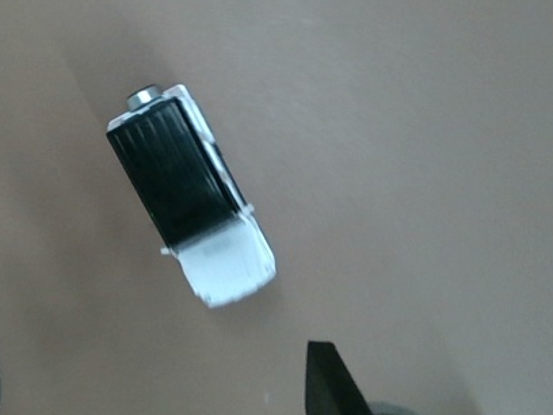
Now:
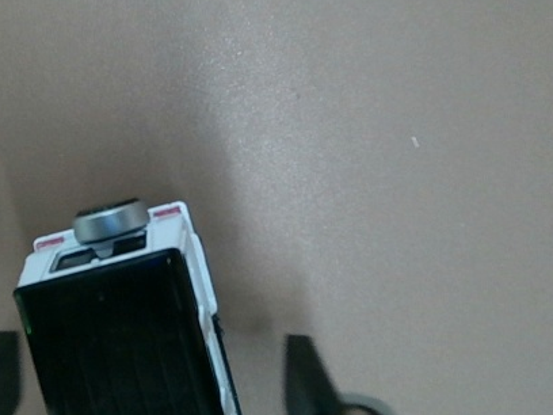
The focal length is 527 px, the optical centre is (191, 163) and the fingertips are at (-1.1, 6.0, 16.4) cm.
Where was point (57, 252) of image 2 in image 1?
[121, 122]
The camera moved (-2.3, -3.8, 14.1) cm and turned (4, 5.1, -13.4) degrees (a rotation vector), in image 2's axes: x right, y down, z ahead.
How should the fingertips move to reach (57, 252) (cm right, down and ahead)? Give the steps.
In image 1: (121, 122)
Lens distortion: small
With the camera's turn undone = (121, 122) rotated by (-4, -5.1, 13.4) degrees = (81, 137)
Shift in y = 137 - 252 = -115 px
Pixels from centre = 137 - 163 = -26 px
Depth = (focal length * move down - pixels from centre * move ahead) / shift = (527 * (-3.8) - (-26) * 14.1) / (-115) = (-2002.6 - (-366.6)) / (-115) = -1636 / (-115) = 14.2 cm
Right of the camera = (x - centre x) * depth / focal length = (57 - 191) * 14.2 / 527 = -3.6 cm
Down from the camera = (y - centre y) * depth / focal length = (252 - 163) * 14.2 / 527 = 2.4 cm
Offset = (right, down, depth) - fingertips = (-3.6, 2.4, 14.2) - (-1.1, 6.0, 16.4) = (-2.5, -3.6, -2.2) cm
Between the fingers? no
